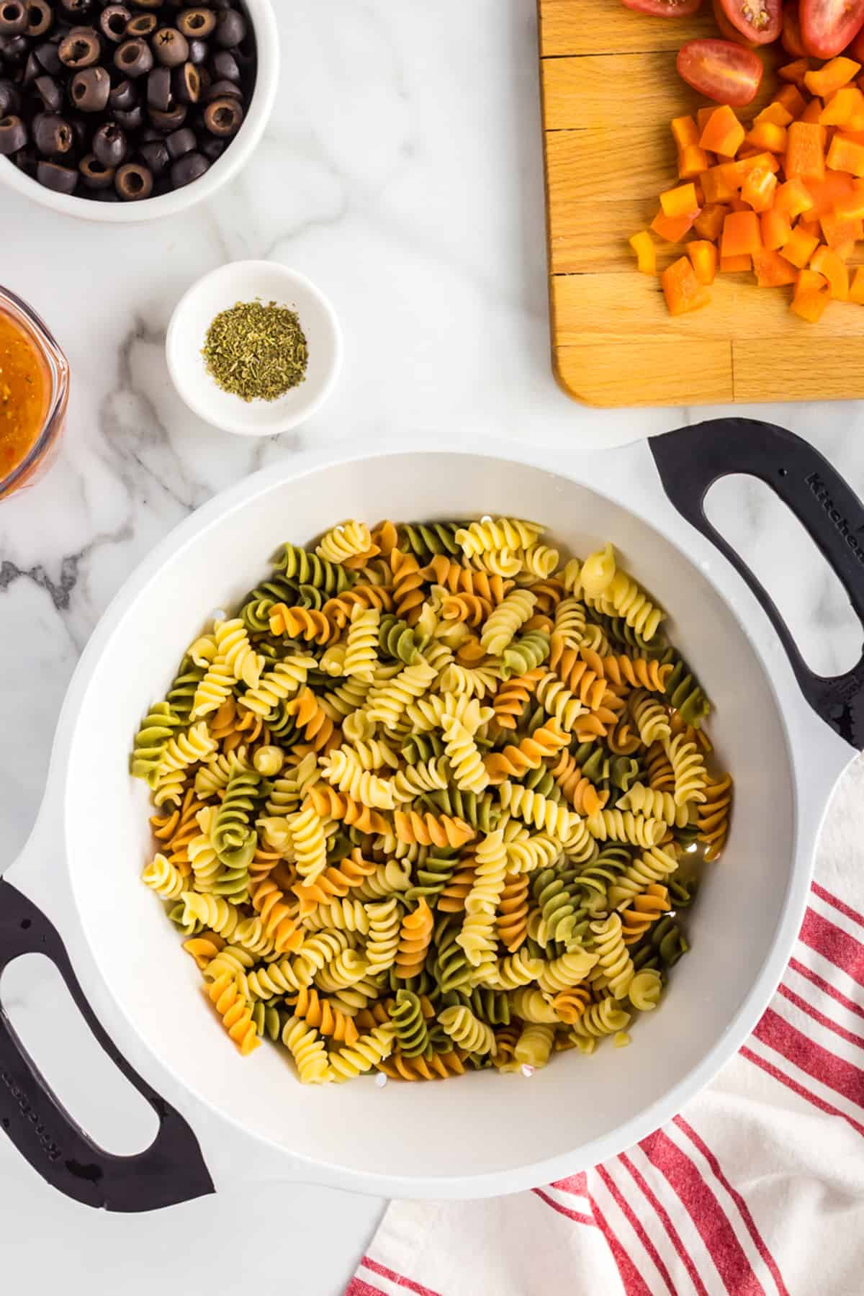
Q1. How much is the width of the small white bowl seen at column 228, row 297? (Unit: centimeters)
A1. That'd be about 7.3 centimeters.

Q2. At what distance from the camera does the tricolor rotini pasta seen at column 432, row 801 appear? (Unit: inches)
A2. Roughly 27.7 inches from the viewpoint.

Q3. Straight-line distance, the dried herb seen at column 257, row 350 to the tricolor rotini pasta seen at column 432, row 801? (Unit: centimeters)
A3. Looks like 20.1 centimeters.

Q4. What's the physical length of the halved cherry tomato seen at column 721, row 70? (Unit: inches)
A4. Roughly 1.4 inches.

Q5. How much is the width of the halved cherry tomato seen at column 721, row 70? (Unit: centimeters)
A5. Maybe 2.5 centimeters.

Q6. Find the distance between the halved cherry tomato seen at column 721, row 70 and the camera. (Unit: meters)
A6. Roughly 0.721 meters from the viewpoint.

